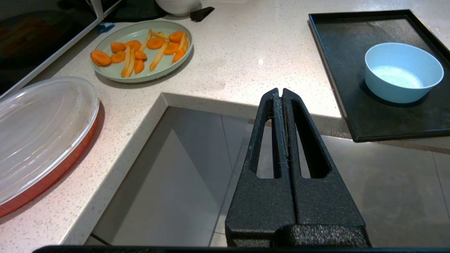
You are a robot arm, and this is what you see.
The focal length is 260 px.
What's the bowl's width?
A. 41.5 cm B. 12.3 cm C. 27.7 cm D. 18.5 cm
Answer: B
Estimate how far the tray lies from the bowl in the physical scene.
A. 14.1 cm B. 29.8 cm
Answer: A
